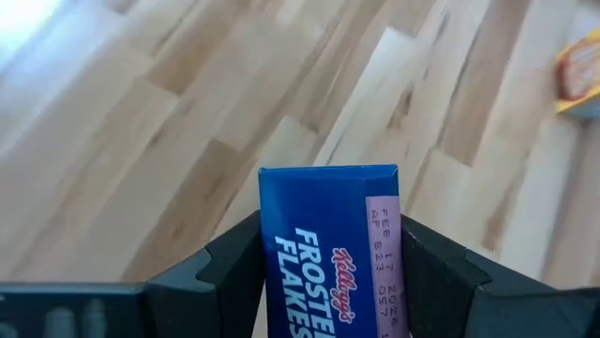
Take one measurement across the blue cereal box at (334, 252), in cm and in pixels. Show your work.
Physical span ~ 3.8 cm
Edge pixels: (264, 255), (400, 250)
Span in the image = sqrt((400 - 264)**2 + (255 - 250)**2) = 136 px
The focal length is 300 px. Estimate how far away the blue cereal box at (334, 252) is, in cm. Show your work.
Depth = focal length * physical span / span in the image = 300 * 3.8 / 136 = 8.4 cm
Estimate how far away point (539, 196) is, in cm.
28.5
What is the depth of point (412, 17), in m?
0.32
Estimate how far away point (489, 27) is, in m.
0.33
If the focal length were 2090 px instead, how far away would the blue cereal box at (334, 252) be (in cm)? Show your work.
Depth = focal length * physical span / span in the image = 2090 * 3.8 / 136 = 58.4 cm
